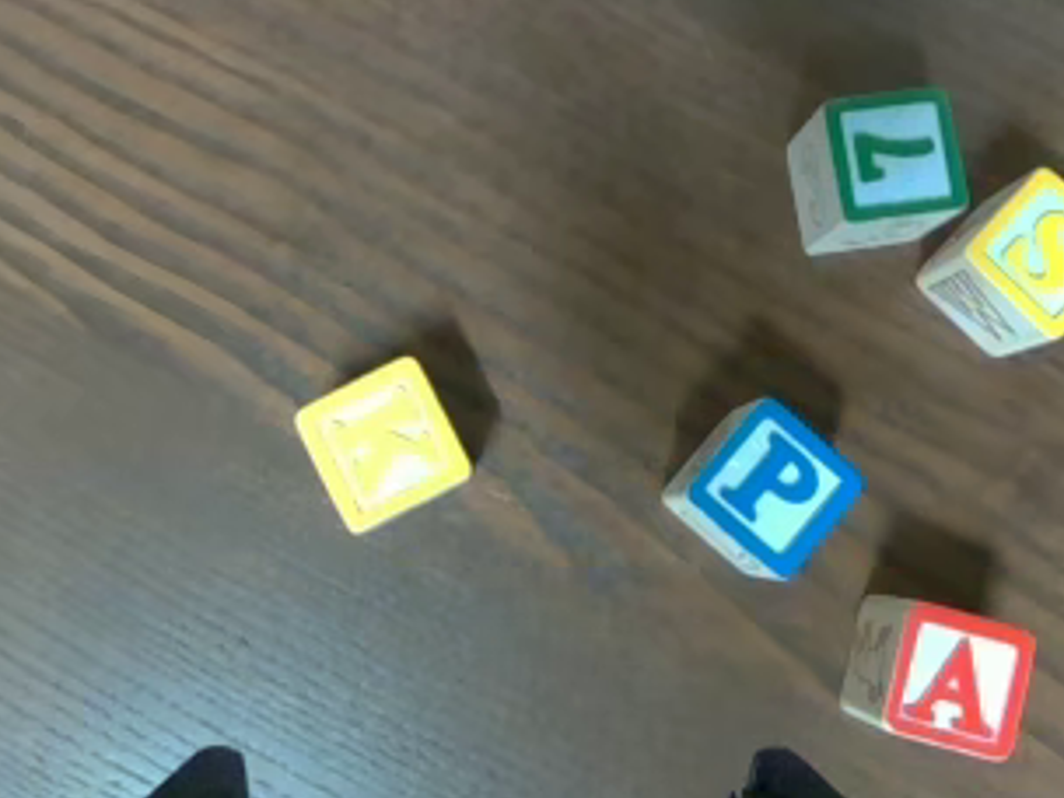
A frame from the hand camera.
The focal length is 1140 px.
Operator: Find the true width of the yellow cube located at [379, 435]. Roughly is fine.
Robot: Around 29 millimeters.
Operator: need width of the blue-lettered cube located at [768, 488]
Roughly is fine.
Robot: Around 32 millimeters.
